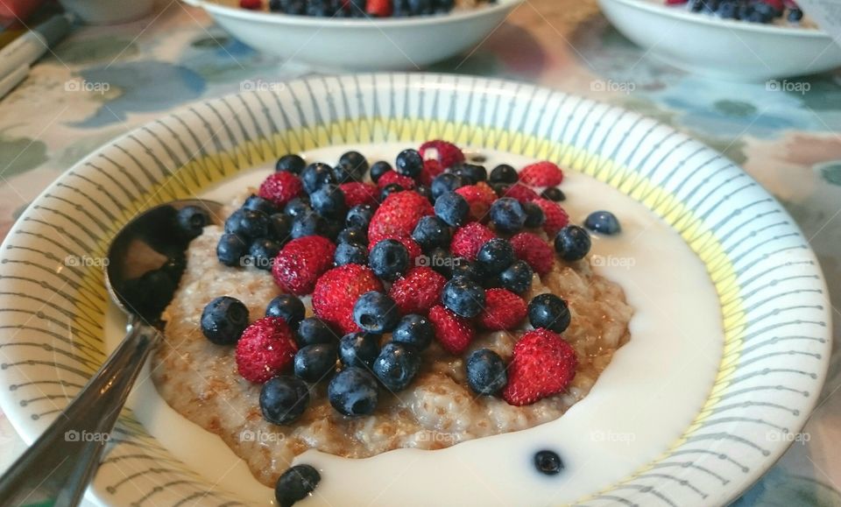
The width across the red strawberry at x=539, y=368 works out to 1.8 centimetres.
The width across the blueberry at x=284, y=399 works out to 1.1 centimetres.
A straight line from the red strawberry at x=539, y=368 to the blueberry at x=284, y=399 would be 5.4 centimetres long.
